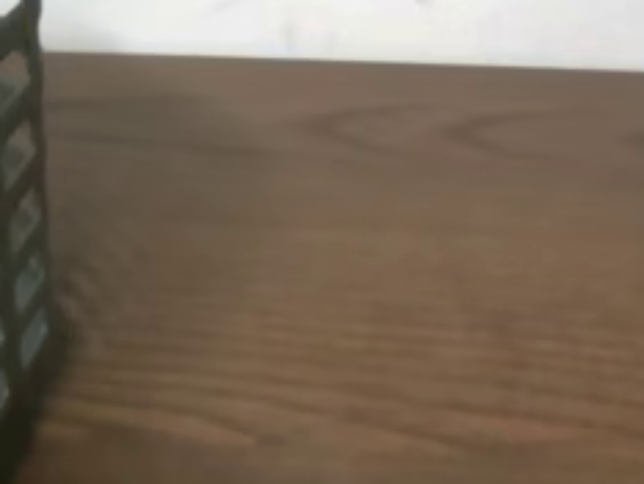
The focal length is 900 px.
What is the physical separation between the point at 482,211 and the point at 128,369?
0.632 feet

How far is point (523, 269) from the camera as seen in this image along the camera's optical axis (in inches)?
16.09

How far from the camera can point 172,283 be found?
401 millimetres

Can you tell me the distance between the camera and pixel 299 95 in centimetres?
55.4

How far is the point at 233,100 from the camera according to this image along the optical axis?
1.798ft

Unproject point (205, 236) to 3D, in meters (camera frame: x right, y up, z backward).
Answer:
(-0.055, 0.003, -0.429)

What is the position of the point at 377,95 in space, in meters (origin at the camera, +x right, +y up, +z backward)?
(0.034, 0.091, -0.554)

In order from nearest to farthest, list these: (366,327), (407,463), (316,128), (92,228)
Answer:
(407,463), (366,327), (92,228), (316,128)

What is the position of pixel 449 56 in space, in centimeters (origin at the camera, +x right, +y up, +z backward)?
(8.3, 12.1, -58.4)

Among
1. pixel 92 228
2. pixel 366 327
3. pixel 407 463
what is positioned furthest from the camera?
pixel 92 228

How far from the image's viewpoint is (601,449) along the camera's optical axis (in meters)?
0.323

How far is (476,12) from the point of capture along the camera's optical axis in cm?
56.6

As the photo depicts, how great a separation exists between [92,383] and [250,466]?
76mm

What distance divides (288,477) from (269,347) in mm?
67

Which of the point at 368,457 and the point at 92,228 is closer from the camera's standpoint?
the point at 368,457

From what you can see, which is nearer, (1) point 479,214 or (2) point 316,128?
(1) point 479,214

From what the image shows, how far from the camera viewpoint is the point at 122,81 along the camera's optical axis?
57.4 centimetres

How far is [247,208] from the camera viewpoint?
1.477 feet

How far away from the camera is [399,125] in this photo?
52.3cm

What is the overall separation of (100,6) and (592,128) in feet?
1.052

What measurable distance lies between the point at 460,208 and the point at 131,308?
0.170 m

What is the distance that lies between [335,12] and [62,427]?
0.339m

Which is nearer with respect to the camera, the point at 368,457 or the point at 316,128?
the point at 368,457
